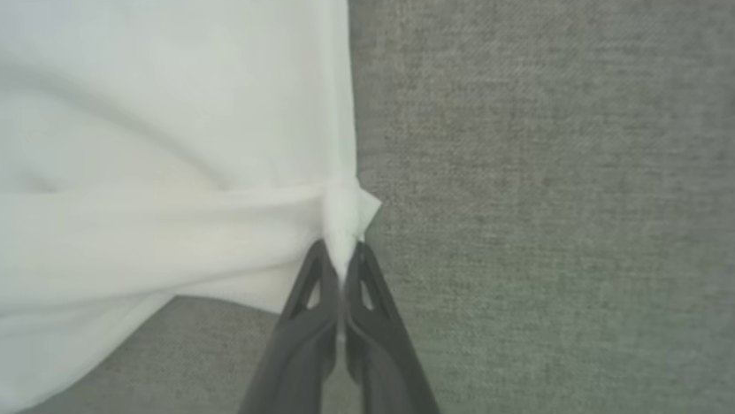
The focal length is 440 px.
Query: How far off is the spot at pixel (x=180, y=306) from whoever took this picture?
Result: 112 mm
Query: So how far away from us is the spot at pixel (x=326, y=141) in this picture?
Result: 98 mm
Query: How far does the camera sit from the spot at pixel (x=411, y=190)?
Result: 98 mm
